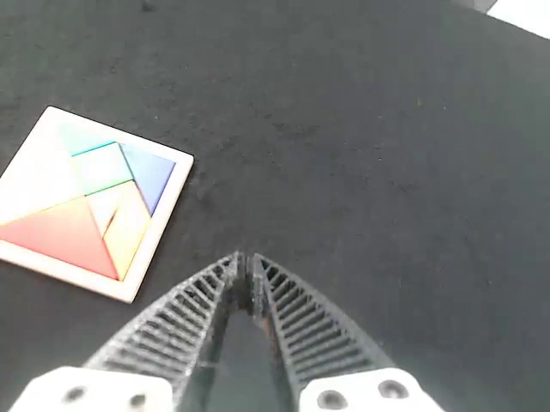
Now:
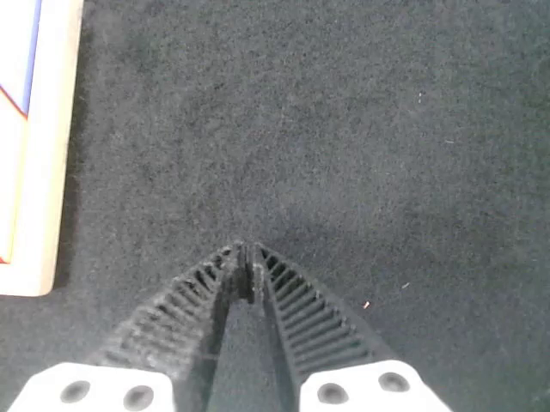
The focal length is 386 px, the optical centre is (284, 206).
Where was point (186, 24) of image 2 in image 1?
[234, 193]
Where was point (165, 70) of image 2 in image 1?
[219, 211]
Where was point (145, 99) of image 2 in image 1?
[207, 221]
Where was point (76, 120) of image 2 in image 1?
[172, 223]
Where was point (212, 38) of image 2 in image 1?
[244, 202]
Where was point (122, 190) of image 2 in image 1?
[185, 261]
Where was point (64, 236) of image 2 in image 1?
[150, 276]
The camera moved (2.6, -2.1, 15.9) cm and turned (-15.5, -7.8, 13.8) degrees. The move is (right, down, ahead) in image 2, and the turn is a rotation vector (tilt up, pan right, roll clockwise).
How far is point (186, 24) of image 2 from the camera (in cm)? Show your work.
In image 1: (234, 193)
Lens distortion: small
Without the rotation = (234, 193) rotated by (15.5, 7.8, -13.8) degrees = (271, 93)
Parallax in x = 271 − 186 = 85 px
Pixels from centre = 271 − 284 = -13 px
Depth = (focal length × move right − pixels from centre × move ahead) / parallax = (386 × 2.6 − (-13) × 15.9) / 85 = (1003.6 − (-206.7)) / 85 = 1210.3 / 85 = 14.2 cm
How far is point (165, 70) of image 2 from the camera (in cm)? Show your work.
In image 1: (219, 211)
Lens distortion: small
Without the rotation = (219, 211) rotated by (15.5, 7.8, -13.8) degrees = (261, 115)
Parallax in x = 261 − 165 = 96 px
Pixels from centre = 261 − 284 = -23 px
Depth = (focal length × move right − pixels from centre × move ahead) / parallax = (386 × 2.6 − (-23) × 15.9) / 96 = (1003.6 − (-365.7)) / 96 = 1369.3 / 96 = 14.3 cm
